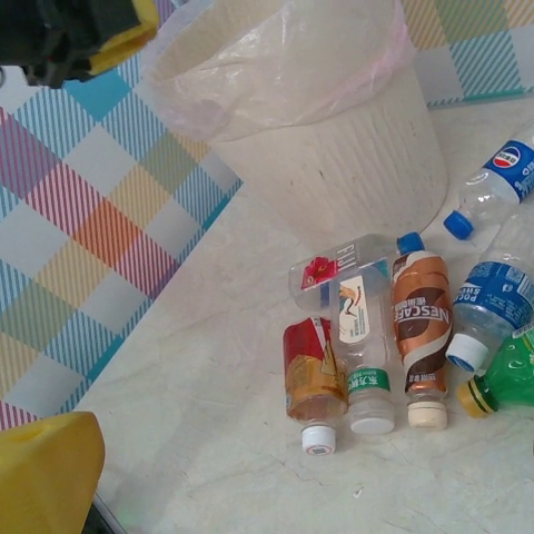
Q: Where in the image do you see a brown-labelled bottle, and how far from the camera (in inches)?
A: (422, 328), 15 inches
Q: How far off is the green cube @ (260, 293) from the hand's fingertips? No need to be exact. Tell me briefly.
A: This photo doesn't show any green cube.
